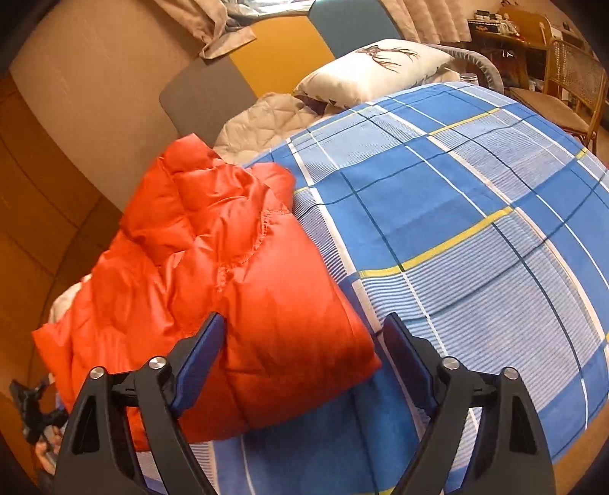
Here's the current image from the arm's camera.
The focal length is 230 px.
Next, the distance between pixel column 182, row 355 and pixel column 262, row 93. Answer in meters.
1.004 m
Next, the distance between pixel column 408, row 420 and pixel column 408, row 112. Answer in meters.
0.393 m
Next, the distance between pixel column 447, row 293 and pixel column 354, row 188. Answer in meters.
0.152 m
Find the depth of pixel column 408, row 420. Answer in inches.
4.2 in
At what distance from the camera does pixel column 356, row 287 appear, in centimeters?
17.0 cm
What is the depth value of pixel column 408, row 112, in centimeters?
30.0 cm
